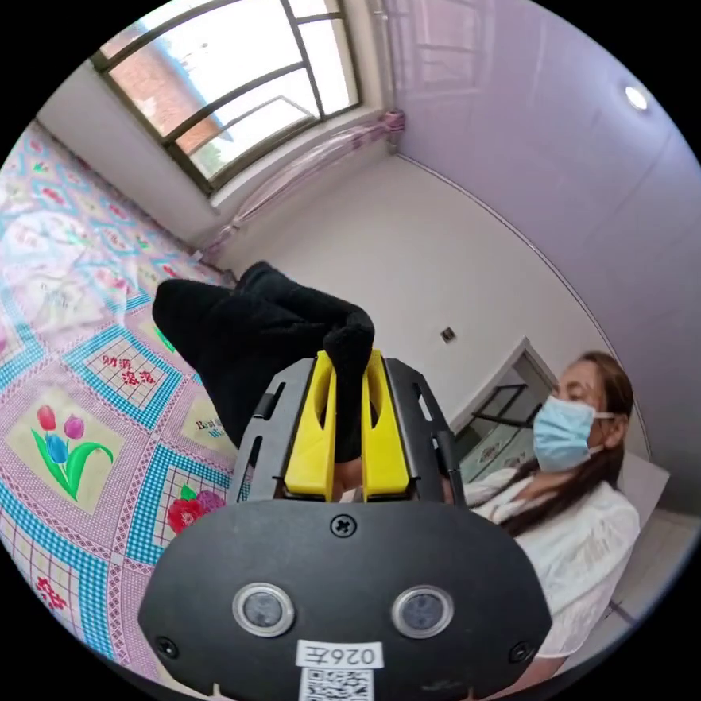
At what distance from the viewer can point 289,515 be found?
47 mm

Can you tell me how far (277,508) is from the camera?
0.158 feet

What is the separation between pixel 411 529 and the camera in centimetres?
4.4

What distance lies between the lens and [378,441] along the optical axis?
7.4 centimetres

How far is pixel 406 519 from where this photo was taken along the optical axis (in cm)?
4.6
